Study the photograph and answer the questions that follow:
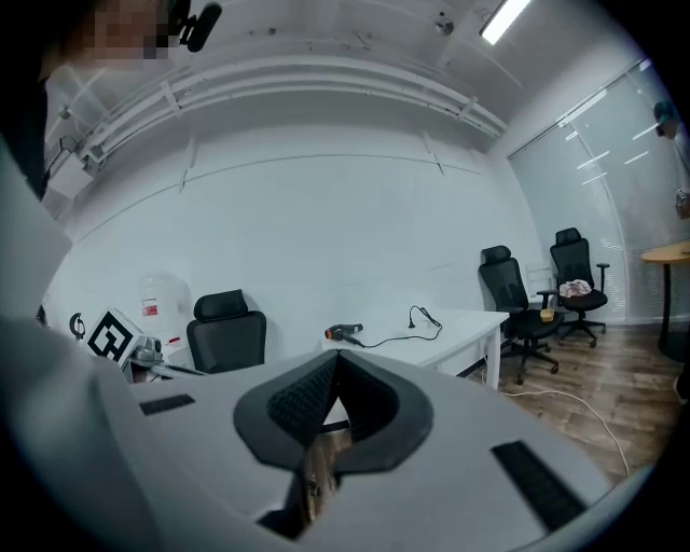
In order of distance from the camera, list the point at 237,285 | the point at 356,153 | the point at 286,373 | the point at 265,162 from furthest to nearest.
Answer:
the point at 356,153 > the point at 265,162 > the point at 237,285 > the point at 286,373

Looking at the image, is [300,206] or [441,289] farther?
[441,289]

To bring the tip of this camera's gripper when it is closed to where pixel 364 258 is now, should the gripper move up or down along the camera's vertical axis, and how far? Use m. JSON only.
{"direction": "up", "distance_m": 0.156}

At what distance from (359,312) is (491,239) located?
1732 mm

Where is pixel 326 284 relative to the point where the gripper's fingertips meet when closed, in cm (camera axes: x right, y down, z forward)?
(-11.1, 2.1, 95.9)

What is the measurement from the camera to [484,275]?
1307 mm

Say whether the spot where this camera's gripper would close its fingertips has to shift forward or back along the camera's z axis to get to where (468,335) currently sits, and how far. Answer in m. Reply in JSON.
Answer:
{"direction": "forward", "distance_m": 0.450}

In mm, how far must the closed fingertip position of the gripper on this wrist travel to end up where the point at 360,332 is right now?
927

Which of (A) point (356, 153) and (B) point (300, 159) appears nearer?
(B) point (300, 159)

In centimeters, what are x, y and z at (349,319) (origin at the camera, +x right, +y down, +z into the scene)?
(3.8, 31.4, 106.4)

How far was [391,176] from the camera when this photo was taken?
129.2 cm

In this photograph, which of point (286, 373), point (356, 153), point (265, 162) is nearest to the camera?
point (286, 373)

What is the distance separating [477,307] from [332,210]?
1.58 metres

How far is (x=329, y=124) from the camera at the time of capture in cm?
126.1

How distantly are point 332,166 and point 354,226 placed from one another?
56.1 cm

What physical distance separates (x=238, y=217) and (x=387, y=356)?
4.060ft

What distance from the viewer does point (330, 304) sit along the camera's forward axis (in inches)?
41.50

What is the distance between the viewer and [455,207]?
1401 millimetres

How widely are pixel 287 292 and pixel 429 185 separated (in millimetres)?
1581

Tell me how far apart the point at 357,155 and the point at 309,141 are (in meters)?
0.44

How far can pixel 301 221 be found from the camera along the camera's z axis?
3.565ft

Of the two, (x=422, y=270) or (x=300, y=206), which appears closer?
(x=300, y=206)

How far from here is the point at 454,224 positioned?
1.36m

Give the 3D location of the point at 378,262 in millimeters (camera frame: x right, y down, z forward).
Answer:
(251, -74, 1156)

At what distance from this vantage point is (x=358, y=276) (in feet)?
3.65

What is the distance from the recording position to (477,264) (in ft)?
4.46

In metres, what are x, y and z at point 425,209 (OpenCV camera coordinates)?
(0.722, -0.562, 1.310)
